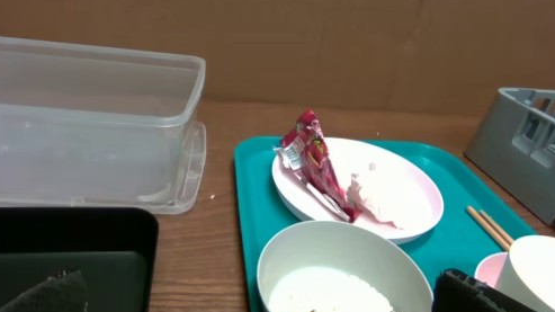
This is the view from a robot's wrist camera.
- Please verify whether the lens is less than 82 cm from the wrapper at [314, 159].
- Yes
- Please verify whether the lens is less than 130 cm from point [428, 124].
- Yes
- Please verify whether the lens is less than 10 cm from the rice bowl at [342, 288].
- No
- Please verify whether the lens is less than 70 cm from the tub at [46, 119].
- Yes
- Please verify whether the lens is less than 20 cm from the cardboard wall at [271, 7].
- No
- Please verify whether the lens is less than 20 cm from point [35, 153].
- No
